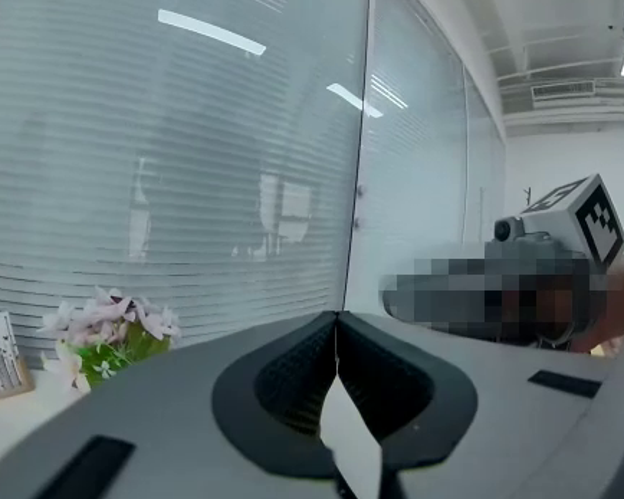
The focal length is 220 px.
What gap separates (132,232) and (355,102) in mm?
614

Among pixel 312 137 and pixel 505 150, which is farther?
pixel 505 150

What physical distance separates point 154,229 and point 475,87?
221.2cm

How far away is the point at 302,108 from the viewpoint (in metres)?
0.441

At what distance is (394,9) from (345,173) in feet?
2.680

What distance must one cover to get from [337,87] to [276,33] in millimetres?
207

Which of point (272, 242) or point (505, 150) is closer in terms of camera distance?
point (272, 242)

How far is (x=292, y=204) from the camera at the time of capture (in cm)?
48.7

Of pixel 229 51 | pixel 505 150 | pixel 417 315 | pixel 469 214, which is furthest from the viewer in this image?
pixel 505 150

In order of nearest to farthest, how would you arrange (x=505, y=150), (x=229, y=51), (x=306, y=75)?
(x=229, y=51), (x=306, y=75), (x=505, y=150)

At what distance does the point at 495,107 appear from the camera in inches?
64.31

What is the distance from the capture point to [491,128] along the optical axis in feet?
5.053

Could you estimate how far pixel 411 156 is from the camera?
2.356ft

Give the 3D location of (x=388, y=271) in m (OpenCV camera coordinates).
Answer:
(0.267, 0.081, 0.744)

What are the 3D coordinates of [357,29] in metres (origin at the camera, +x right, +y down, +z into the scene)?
(0.127, -0.679, 0.460)

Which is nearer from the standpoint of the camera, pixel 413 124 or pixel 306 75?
pixel 306 75

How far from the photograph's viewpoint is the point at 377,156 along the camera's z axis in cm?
60.2

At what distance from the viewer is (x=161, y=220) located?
0.345 meters

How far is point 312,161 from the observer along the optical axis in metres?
0.490

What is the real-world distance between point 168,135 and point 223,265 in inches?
10.24

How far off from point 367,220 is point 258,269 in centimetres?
34.1

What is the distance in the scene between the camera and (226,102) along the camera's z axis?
1.147 ft

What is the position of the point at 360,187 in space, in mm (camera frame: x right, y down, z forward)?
(135, -172, 584)
